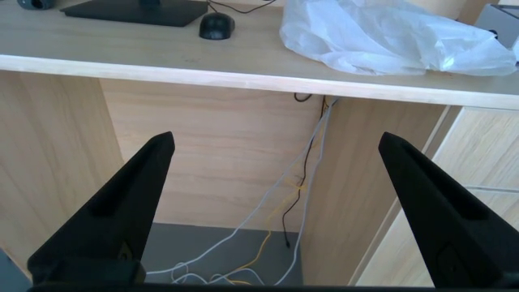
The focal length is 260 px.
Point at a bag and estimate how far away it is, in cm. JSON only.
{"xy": [370, 36], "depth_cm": 30.6}
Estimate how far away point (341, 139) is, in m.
0.720
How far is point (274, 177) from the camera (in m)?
1.029
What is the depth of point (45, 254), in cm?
6.7
